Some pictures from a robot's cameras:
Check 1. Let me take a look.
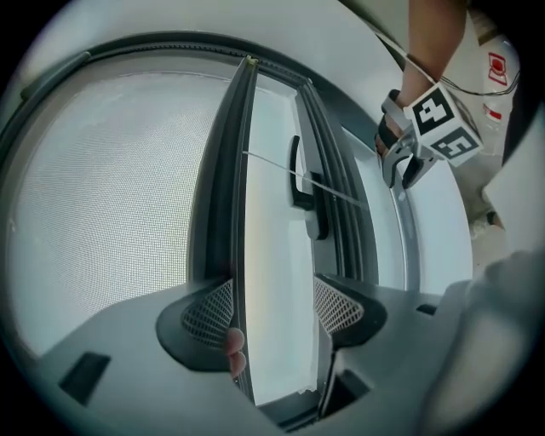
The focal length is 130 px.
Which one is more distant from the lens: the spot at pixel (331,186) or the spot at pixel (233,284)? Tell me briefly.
Farther: the spot at pixel (331,186)
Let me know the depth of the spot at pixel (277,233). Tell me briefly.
19.2cm from the camera.
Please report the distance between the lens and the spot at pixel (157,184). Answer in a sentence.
Its depth is about 13.8cm.
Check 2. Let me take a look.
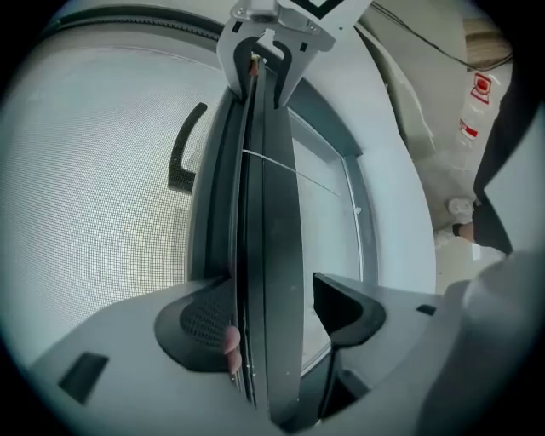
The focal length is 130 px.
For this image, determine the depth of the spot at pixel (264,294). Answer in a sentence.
The camera is 10.1cm from the spot at pixel (264,294).
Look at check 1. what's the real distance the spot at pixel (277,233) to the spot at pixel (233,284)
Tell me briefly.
11.2cm
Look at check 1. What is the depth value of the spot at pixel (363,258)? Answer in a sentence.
Its depth is about 14.0cm.
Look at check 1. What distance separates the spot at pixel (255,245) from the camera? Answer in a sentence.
The camera is 17.4cm from the spot at pixel (255,245).
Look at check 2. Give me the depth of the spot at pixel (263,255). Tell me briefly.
Somewhere near 12.2cm.
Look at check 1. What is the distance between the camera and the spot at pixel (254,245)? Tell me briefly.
Around 17.3cm.
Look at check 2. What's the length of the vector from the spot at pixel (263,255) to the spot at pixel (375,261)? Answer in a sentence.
It's about 66.5cm.
